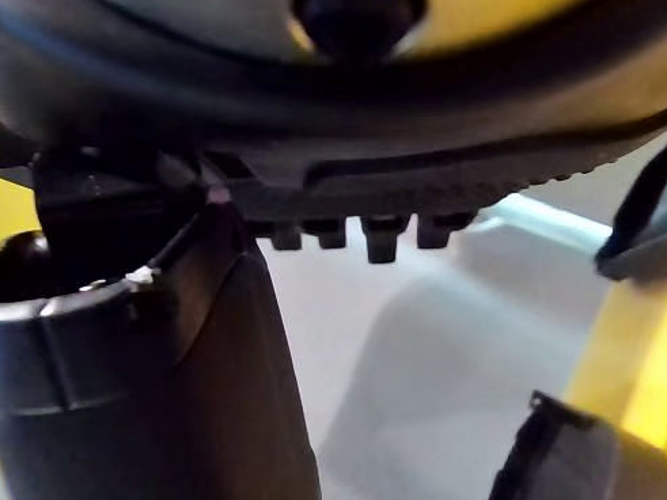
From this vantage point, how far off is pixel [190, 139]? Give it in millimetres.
61 millimetres.
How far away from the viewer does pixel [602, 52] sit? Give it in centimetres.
Roughly 5.6 centimetres from the viewpoint.
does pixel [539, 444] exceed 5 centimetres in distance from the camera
Yes
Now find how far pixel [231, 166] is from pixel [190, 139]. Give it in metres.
approx 0.008 metres
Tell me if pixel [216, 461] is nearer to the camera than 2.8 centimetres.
No
